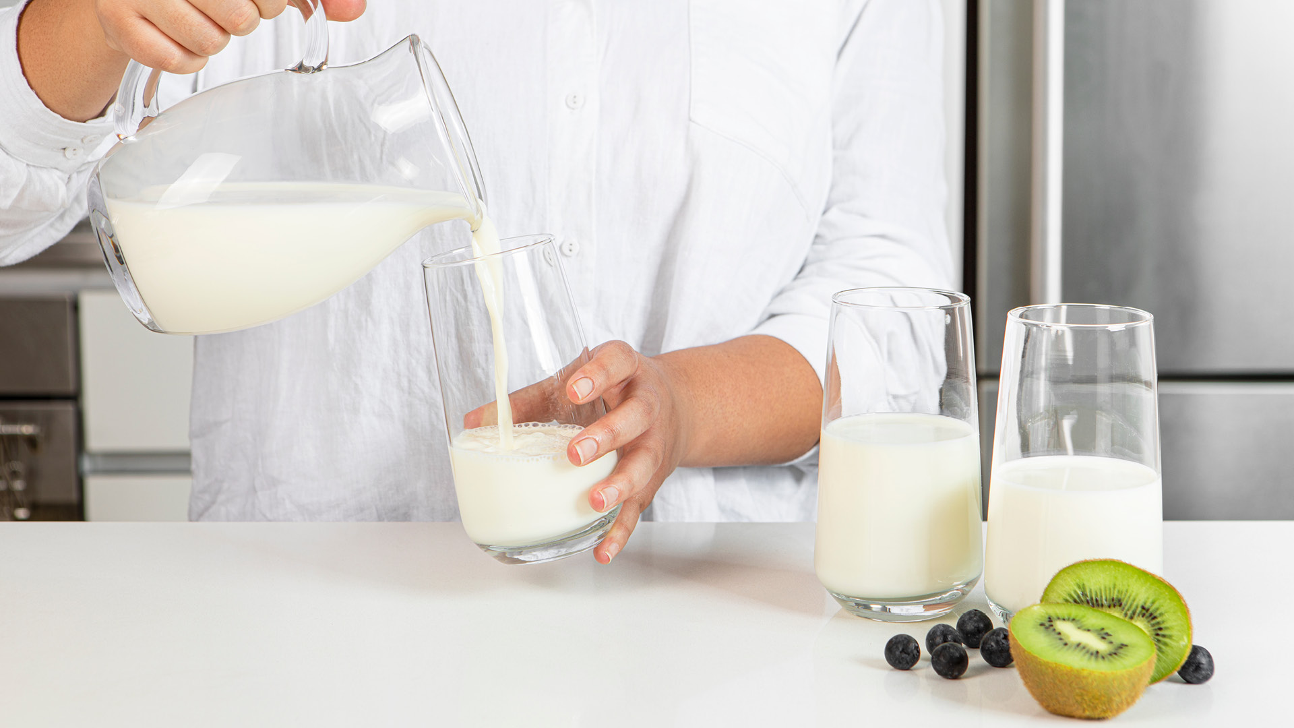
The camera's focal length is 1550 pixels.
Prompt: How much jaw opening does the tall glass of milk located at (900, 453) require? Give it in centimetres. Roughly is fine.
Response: Approx. 7 centimetres

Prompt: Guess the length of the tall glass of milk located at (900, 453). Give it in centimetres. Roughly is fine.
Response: Approx. 14 centimetres

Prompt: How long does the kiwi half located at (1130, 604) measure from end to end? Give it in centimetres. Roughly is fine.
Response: Approx. 6 centimetres

